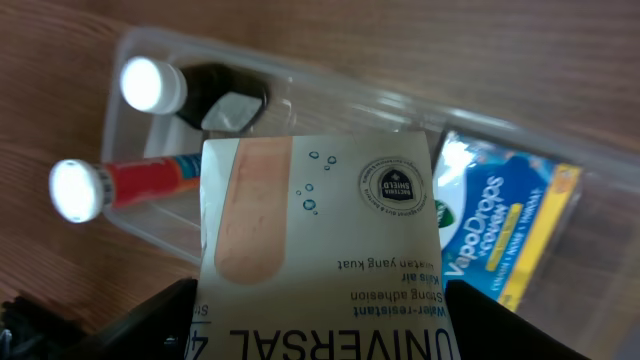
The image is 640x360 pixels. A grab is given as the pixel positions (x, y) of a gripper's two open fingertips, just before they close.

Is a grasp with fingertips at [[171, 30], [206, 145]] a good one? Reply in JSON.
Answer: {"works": true}

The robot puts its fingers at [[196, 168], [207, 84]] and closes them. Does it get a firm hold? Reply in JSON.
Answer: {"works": false, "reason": "finger_hits_object"}

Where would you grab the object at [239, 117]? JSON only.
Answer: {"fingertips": [[182, 136], [191, 50]]}

